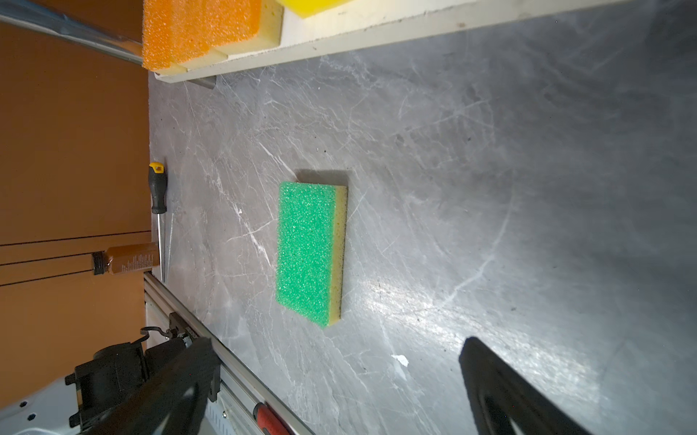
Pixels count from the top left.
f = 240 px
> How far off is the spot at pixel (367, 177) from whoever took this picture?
7.9 in
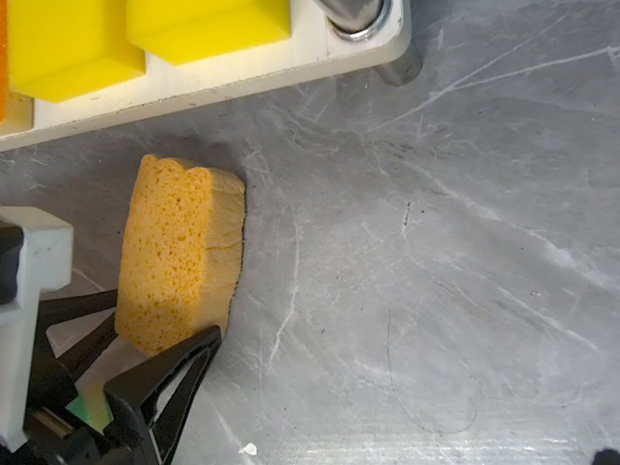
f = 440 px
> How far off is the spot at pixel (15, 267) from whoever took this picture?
7.8 in
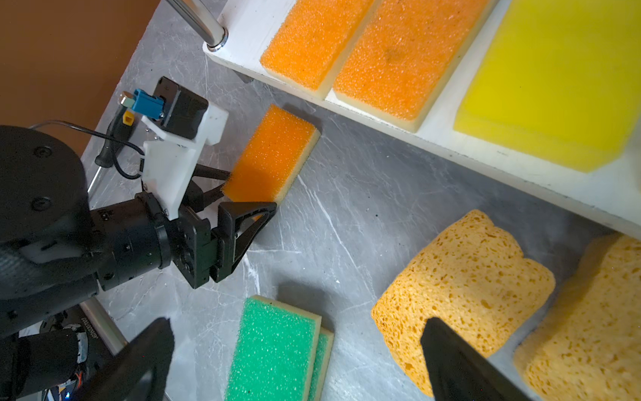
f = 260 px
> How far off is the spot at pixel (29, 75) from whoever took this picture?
15.8 in
